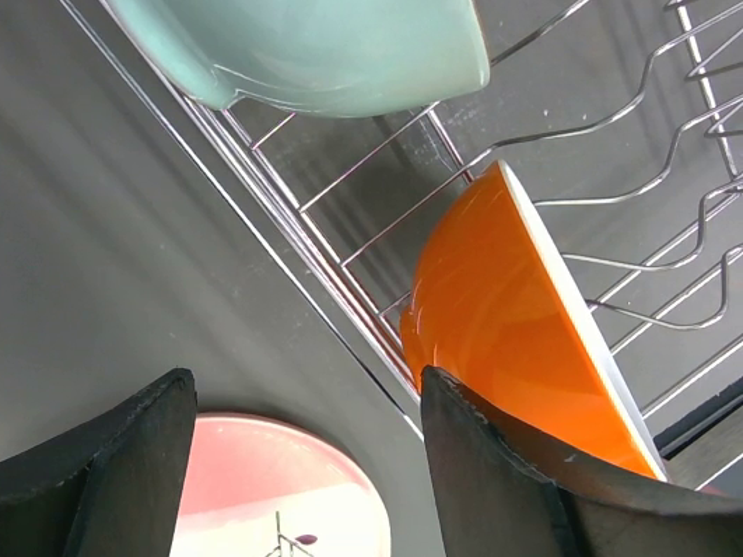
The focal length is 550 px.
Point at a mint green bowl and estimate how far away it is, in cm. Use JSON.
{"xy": [333, 45], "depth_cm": 10.2}
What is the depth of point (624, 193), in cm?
27.1
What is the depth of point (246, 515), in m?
0.28
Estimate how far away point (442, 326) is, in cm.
16.8
